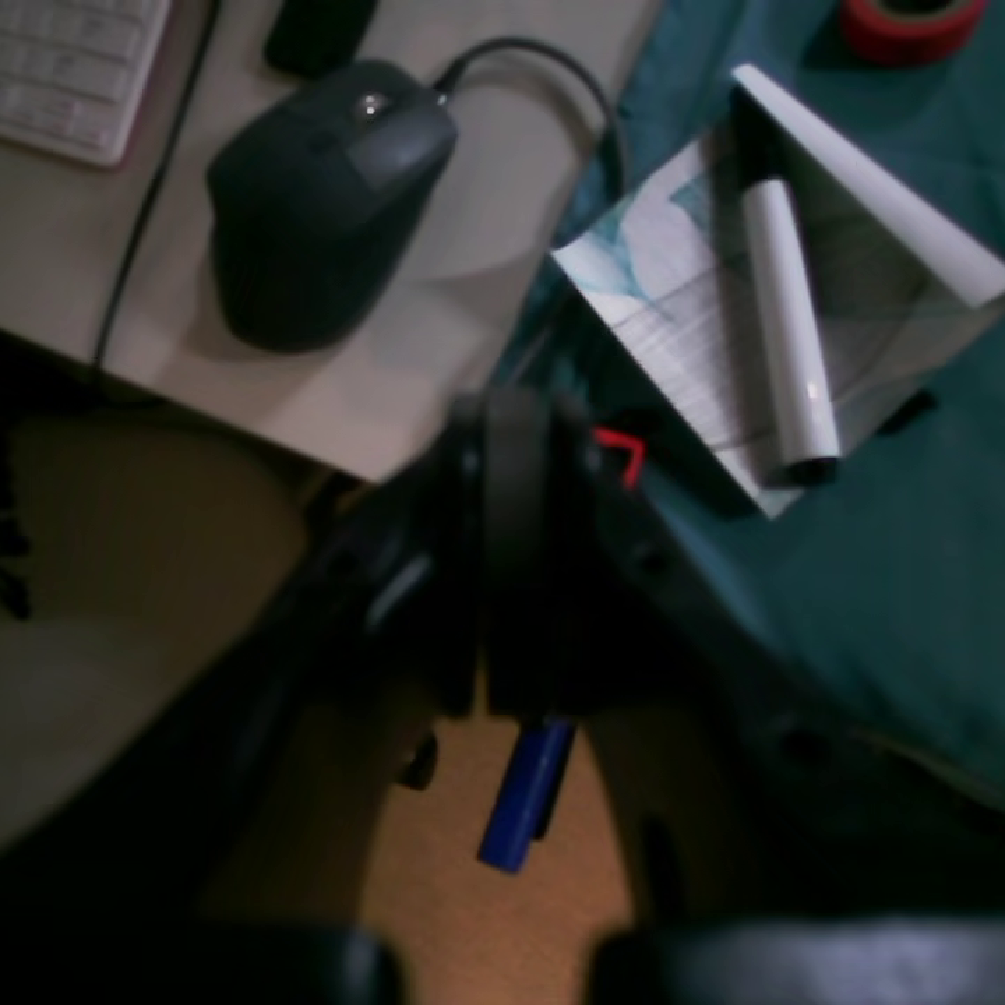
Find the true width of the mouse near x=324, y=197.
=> 72 mm.
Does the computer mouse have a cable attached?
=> Yes, it does.
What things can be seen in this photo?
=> There is a computer mouse, part of a keyboard, a white pen-like marker on folded paper, a red roll, teal fabric, a blue object below and the dark gripper.
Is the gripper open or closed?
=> The gripper looks closed, with its fingertips together.
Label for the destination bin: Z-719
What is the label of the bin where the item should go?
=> The item should go in the bin labelled Z-719.
